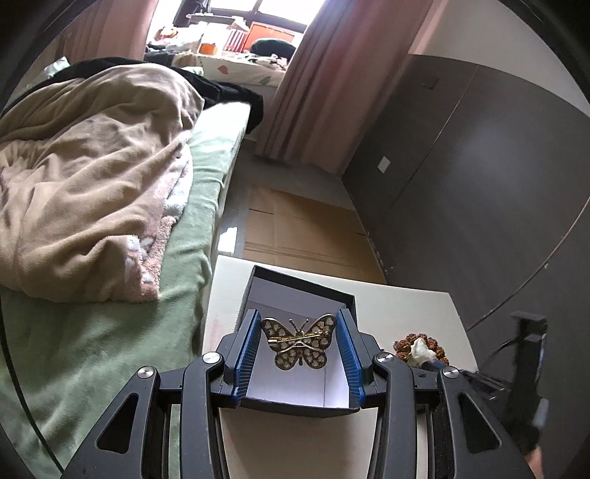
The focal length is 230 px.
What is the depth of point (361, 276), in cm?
101.5
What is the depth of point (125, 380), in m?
0.133
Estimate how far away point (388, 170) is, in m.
1.158
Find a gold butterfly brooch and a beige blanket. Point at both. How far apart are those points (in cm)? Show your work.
Gold butterfly brooch: pixel (291, 348), depth ≈ 11.9 cm
Beige blanket: pixel (109, 183), depth ≈ 20.3 cm
Offset across the image ≈ 27.4 cm
Depth offset = 20.3 - 11.9 = 8.4 cm
Straight-line distance = √(offset across the image² + depth offset²) = √(27.4² + 8.4²) = 28.7 cm
